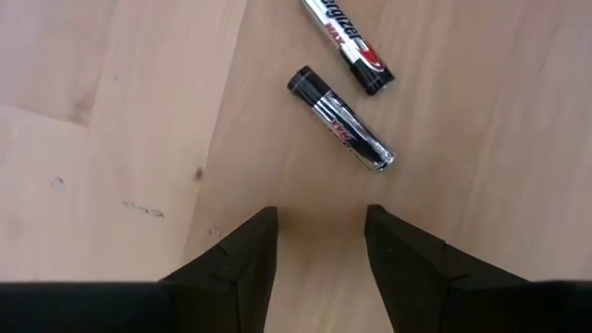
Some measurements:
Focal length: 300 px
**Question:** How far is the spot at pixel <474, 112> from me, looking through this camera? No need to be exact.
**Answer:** 0.10 m.

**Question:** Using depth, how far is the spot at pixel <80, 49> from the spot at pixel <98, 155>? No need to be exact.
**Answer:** 0.04 m.

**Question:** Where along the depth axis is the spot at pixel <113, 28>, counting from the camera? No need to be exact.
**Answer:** 0.10 m.

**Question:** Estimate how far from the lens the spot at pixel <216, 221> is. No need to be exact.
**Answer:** 0.11 m.

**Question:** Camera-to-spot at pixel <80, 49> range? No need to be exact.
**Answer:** 0.10 m.

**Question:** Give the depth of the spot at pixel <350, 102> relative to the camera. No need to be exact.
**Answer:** 0.10 m.

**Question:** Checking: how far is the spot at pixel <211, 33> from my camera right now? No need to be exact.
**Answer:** 0.10 m.

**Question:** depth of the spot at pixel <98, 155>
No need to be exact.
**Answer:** 0.11 m.

